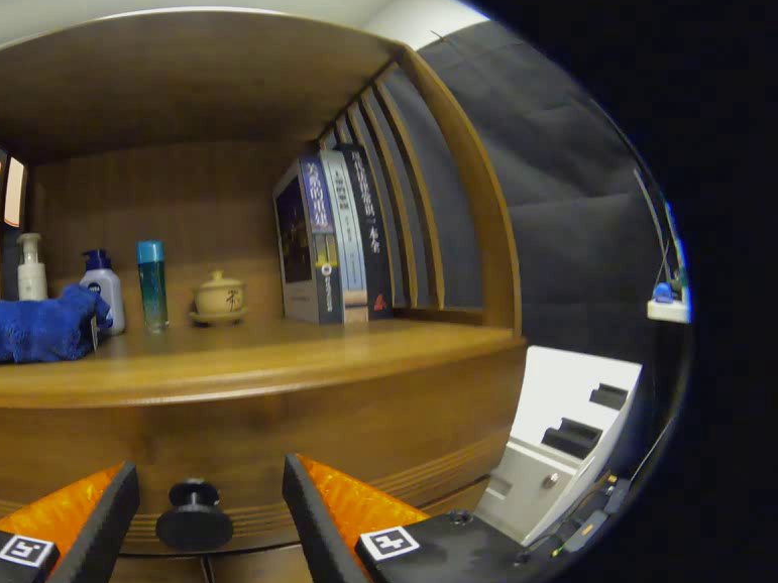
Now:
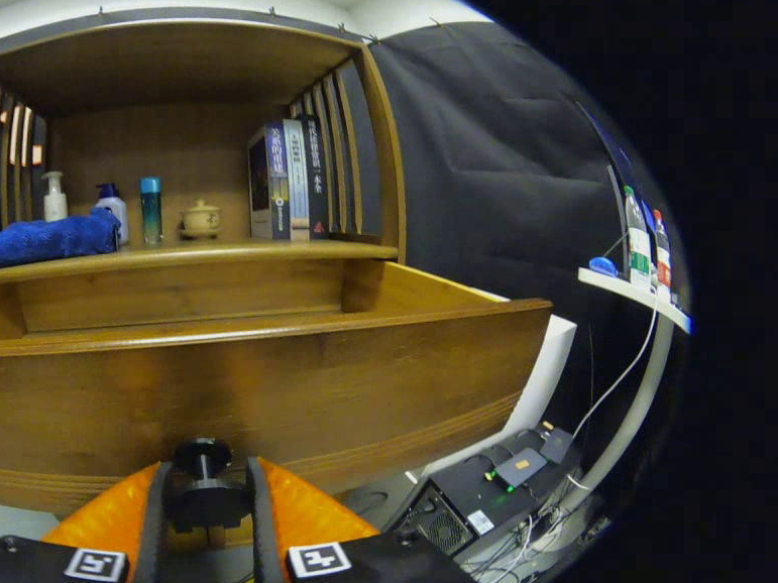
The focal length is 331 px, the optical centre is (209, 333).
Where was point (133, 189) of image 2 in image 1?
[130, 257]
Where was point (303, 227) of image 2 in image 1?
[360, 304]
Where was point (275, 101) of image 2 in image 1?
[300, 135]
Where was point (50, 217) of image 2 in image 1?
[22, 295]
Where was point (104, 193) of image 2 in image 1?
[92, 263]
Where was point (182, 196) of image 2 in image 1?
[193, 265]
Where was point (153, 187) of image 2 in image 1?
[154, 254]
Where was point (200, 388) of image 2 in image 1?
moved
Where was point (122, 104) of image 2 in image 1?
[115, 147]
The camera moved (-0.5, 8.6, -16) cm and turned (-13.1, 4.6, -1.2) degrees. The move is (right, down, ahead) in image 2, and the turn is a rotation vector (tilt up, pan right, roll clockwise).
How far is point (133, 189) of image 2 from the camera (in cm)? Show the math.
Same point in image 1: (130, 257)
Lens distortion: too large to triangulate
Depth by eye ≈ 63.2 cm
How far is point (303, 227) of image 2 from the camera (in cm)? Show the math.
Same point in image 1: (360, 304)
Lens distortion: too large to triangulate
Depth by eye ≈ 53.2 cm
